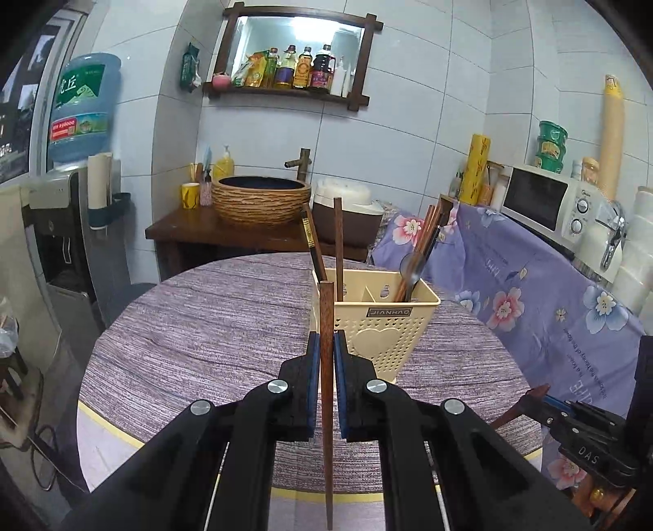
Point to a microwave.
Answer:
(547,200)

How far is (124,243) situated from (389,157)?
127.8 centimetres

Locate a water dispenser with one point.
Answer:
[78, 122]

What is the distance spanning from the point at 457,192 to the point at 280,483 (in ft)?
4.492

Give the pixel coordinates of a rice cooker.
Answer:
[347,204]

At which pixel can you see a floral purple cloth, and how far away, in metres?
(531, 294), 0.588 metres

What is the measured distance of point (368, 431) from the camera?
64 mm

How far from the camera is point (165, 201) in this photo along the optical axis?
0.825 metres

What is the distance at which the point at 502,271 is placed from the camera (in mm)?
747

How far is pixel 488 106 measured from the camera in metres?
0.961

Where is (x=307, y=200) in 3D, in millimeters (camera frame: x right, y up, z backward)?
(-70, 271, -891)

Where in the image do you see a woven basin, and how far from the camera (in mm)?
(261, 200), 753 mm

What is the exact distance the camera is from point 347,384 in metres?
0.080

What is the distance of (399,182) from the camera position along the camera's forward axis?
119.2 cm

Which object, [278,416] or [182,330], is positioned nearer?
[278,416]

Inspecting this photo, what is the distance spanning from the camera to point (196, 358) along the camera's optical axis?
320 mm

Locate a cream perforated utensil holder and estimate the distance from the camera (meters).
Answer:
(380, 326), 0.268 meters

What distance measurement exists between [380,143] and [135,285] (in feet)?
4.245

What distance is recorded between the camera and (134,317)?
35.0 centimetres

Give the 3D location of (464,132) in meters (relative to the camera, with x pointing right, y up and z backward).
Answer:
(0.757, 0.779, -1.063)

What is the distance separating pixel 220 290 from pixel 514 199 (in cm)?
110.9

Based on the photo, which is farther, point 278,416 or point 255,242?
point 255,242

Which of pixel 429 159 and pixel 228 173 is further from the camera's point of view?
pixel 429 159
